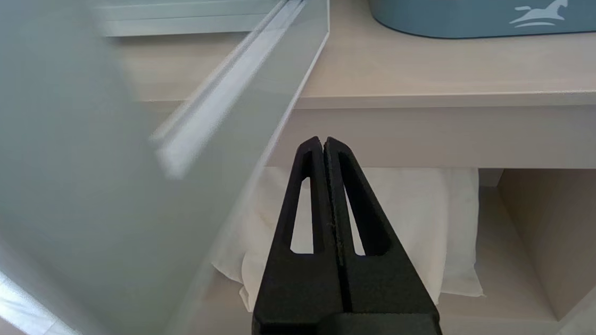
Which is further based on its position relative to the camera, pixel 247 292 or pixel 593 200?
pixel 247 292

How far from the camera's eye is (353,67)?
0.377m

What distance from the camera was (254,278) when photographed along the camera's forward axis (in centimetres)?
68.7

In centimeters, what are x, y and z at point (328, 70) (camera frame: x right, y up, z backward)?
(3.2, 10.5, -37.5)

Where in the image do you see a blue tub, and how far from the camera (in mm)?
(484,13), 386 mm

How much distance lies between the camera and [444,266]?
0.671m

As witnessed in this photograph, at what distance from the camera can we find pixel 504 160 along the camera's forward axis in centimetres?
38.6

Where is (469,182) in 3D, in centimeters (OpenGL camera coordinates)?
(28.6, -2.5, -58.2)

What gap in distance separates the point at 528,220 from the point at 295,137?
632 millimetres

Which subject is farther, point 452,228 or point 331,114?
point 452,228

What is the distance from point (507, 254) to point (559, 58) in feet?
1.682

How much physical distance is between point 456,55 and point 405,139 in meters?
0.113

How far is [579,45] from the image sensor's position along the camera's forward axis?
38.1 centimetres

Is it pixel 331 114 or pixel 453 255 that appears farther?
pixel 453 255

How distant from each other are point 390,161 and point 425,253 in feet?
1.025

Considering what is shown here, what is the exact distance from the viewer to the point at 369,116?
0.352 metres

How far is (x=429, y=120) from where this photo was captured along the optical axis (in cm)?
35.0

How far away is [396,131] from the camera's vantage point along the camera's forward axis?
1.187ft
